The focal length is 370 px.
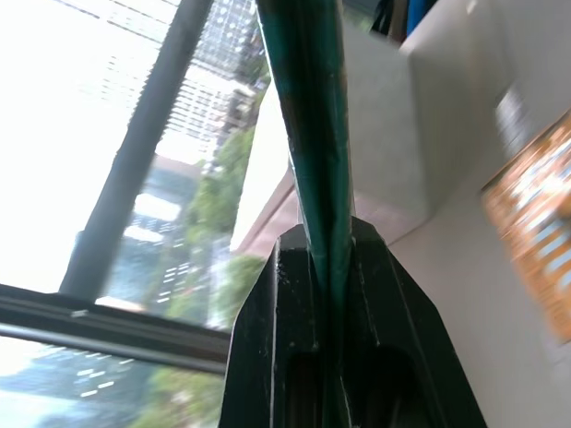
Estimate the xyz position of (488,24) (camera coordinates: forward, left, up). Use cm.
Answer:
(45.1, -25.7, 24.1)

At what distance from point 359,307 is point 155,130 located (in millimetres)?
888

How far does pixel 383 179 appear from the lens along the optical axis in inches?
16.35

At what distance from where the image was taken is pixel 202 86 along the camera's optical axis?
929 mm

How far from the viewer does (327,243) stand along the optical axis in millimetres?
63

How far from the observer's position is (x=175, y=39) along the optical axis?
921 mm

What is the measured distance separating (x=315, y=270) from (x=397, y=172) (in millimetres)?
389

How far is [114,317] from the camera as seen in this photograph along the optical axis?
706 millimetres

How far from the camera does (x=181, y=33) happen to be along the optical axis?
0.930 meters

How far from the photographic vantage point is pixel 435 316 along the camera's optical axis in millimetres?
61

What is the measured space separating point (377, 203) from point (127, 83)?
0.734 metres

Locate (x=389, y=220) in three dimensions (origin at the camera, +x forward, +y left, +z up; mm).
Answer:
(428, -123, -8)

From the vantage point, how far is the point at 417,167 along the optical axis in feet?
1.467

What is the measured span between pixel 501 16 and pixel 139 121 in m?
0.736

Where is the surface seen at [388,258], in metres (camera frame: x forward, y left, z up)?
(0.068, -0.019, -0.008)

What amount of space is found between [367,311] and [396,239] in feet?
1.441

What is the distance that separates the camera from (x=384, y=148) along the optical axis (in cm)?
44.1

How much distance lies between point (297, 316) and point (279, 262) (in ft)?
0.040
